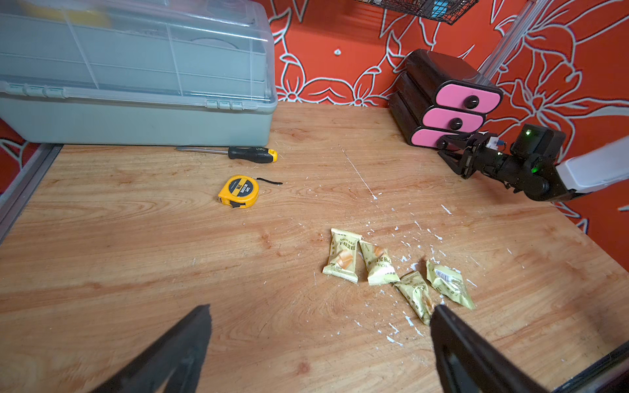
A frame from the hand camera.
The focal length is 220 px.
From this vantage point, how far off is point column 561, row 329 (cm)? around 36.4cm
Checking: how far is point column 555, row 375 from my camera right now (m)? around 0.315m
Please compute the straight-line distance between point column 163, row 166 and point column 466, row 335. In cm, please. around 47.9cm
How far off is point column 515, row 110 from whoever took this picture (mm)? around 740mm
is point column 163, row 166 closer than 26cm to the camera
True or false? false
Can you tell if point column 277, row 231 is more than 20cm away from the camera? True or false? true
